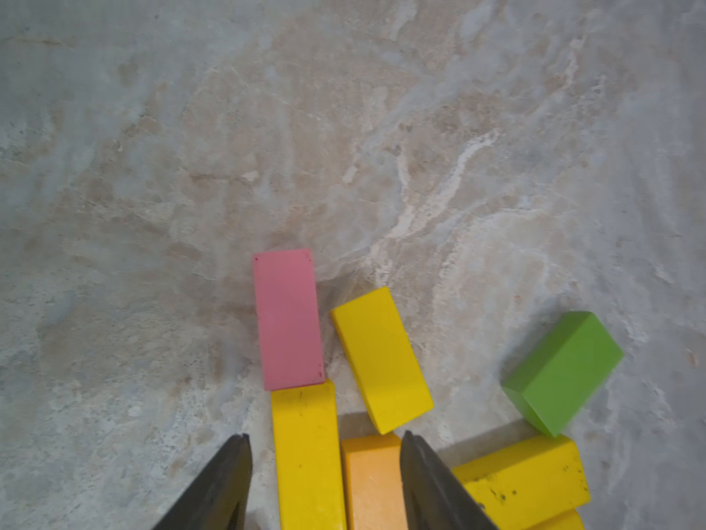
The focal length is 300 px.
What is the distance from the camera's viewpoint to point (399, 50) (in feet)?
0.581

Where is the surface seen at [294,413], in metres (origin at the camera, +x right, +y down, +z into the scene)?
(-0.027, 0.063, 0.130)

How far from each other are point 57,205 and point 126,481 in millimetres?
121

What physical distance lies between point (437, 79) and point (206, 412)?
207 mm

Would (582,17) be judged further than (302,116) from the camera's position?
Yes

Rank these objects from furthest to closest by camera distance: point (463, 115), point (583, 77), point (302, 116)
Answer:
point (583, 77) > point (463, 115) > point (302, 116)

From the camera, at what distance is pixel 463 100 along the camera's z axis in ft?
0.597

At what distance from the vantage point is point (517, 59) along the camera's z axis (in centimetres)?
19.7

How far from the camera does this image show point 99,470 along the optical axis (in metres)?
0.116

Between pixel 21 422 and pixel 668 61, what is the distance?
40.9cm

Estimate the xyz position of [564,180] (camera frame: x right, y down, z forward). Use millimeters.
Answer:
(124, -46, 190)

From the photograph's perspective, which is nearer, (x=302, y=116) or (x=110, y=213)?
(x=110, y=213)

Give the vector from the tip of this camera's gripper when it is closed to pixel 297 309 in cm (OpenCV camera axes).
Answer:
(-1.7, -3.6, 3.7)

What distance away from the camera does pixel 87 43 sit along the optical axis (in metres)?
0.138

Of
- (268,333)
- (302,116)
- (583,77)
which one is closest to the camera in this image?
(268,333)

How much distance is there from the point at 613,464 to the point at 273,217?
0.225 metres

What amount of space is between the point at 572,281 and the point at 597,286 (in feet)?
0.054

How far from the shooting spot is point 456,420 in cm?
16.0

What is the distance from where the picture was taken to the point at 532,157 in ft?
0.614

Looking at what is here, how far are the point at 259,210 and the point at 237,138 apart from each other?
3.6 cm

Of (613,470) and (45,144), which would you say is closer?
(45,144)

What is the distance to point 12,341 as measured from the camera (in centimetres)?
11.5

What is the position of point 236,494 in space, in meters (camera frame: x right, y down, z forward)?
(-0.032, 0.058, 0.076)

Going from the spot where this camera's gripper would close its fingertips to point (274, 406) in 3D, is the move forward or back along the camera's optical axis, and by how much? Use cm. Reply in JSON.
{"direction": "forward", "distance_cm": 3.5}

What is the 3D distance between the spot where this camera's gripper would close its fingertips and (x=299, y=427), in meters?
0.043

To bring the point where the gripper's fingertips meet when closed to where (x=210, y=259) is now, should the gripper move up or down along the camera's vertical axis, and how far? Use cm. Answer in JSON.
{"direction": "up", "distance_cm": 5.7}

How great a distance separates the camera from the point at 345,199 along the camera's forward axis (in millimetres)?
158
